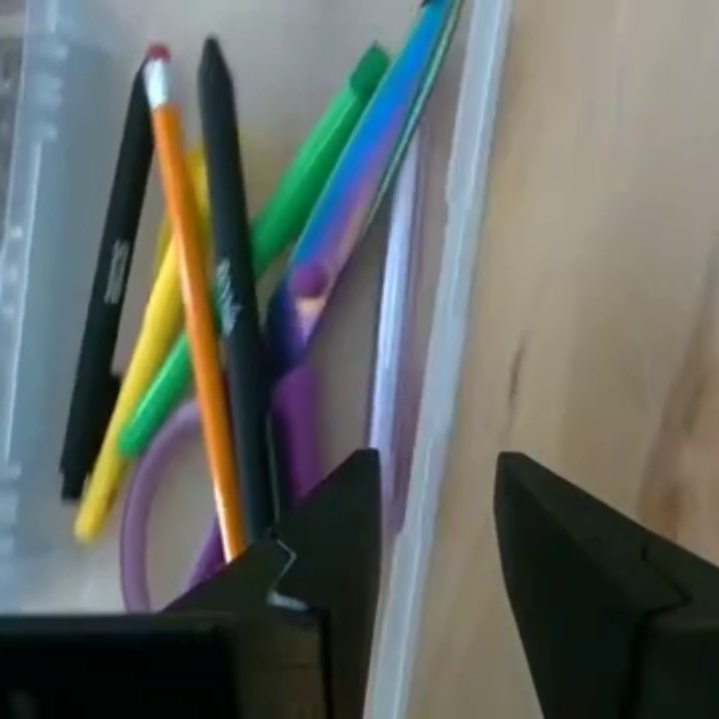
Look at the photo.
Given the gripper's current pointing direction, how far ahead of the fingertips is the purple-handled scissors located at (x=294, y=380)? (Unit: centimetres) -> 6.7
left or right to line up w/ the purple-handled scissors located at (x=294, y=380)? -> left
